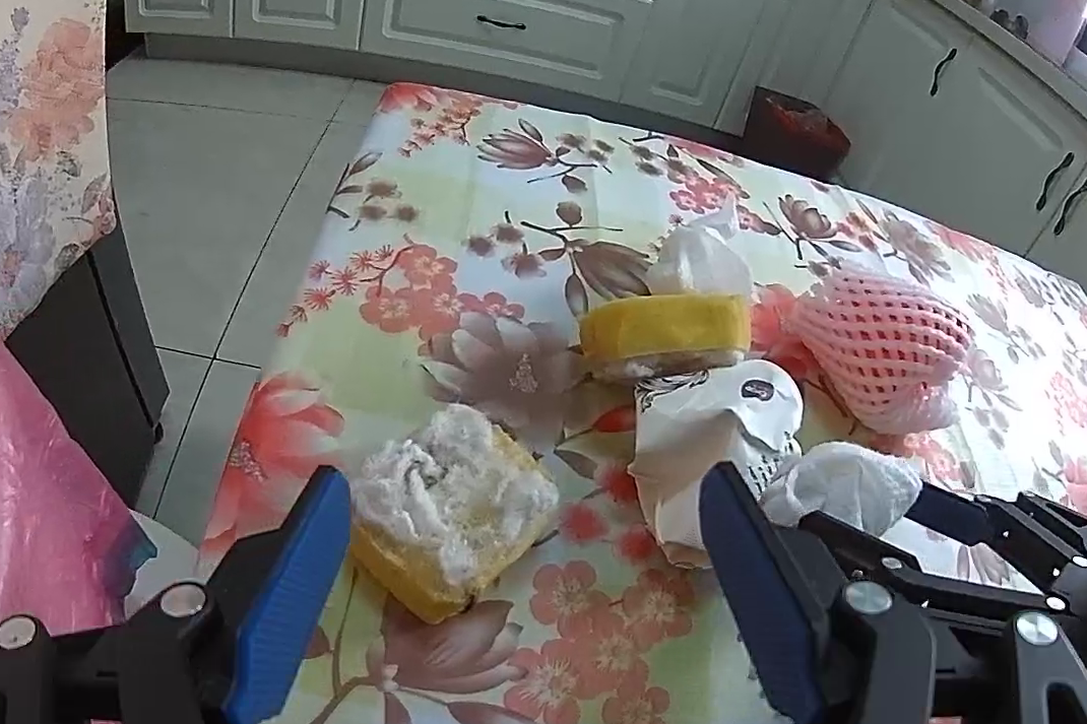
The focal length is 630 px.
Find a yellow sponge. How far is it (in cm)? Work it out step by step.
Position in the image: (449, 525)
Edges: (386, 443), (501, 573)
Apparent span = √((501 − 386)² + (573 − 443)²) = 174 px
Real span ≈ 5.5 cm
Distance from the camera = focal length × real span / apparent span = 630 × 5.5 / 174 = 19.9 cm
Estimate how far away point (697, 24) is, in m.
1.48
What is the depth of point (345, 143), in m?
1.42
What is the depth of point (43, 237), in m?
0.41
